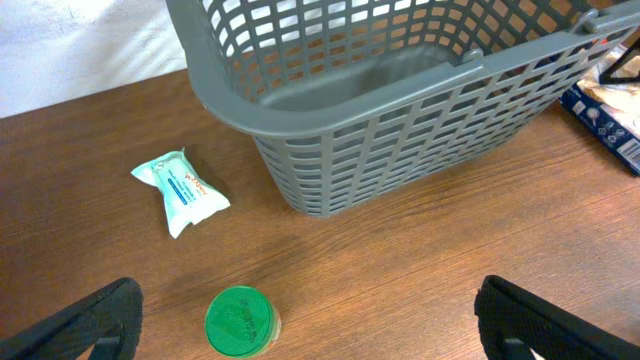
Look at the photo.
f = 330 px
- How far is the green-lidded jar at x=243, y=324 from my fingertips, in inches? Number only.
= 10
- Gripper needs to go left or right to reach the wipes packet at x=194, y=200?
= left
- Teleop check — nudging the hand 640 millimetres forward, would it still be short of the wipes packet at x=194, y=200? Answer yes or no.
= No.
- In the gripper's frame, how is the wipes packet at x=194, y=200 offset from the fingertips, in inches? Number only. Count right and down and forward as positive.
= (-7, 6, 12)
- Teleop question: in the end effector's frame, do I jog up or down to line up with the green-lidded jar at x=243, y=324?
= down
